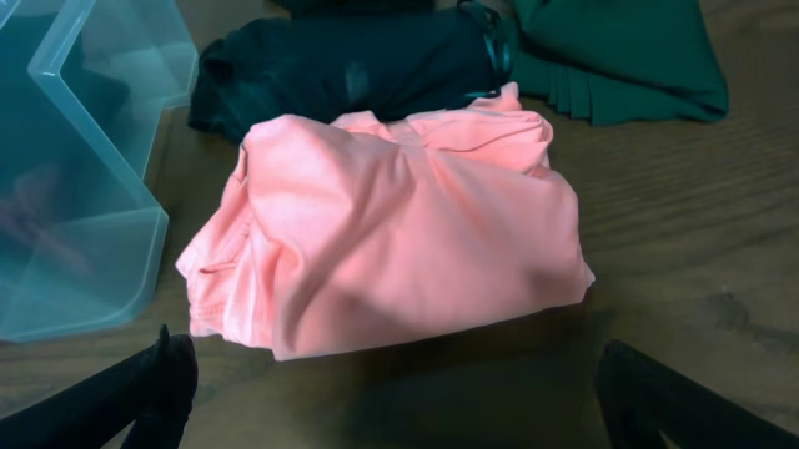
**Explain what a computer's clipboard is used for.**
It temporarily holds copied or cut data so it can be pasted elsewhere.

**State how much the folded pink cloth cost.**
I can't tell its price from a photo.

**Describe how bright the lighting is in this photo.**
Fairly dim

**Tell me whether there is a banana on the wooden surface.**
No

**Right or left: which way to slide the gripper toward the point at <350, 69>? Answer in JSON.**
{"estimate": "left"}

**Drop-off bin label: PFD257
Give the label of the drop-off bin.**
PFD257

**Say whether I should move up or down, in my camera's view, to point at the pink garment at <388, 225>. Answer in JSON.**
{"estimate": "up"}

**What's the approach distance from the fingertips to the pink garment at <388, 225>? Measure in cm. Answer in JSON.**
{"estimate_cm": 6.0}

